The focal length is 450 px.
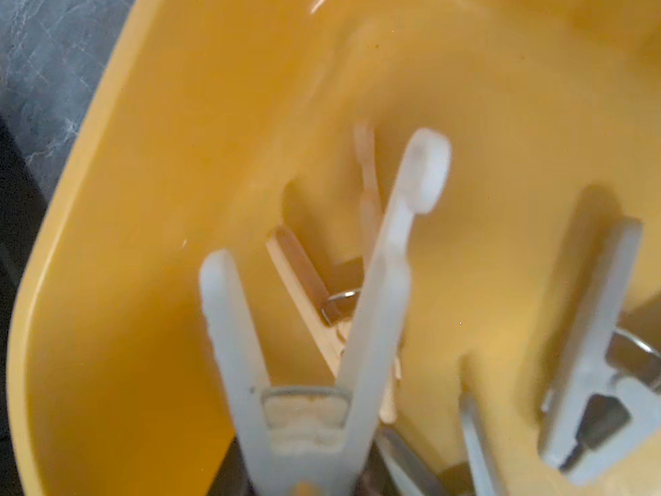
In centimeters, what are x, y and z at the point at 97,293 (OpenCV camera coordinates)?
(-5.8, 1.0, 11.1)

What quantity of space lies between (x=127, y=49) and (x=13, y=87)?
0.133 m

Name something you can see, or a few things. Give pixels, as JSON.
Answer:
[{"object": "white plastic clothespin", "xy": [379, 294]}]

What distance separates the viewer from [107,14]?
0.520ft

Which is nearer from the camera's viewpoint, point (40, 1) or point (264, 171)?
point (264, 171)

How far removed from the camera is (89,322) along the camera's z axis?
112 mm

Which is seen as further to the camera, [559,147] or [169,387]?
[169,387]

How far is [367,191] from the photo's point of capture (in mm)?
130

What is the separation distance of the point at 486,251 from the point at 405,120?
4.0 centimetres

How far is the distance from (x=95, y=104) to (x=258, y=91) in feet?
0.139

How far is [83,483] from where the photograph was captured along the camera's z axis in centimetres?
10.9

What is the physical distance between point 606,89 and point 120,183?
11.8cm

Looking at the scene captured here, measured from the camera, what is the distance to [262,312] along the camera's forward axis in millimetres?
147

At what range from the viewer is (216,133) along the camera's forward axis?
11.5 centimetres

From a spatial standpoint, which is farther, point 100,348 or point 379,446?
point 100,348

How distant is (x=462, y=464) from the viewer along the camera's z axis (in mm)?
134

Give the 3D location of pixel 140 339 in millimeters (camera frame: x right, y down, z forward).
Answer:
(-54, 23, 128)

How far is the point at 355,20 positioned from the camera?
122mm
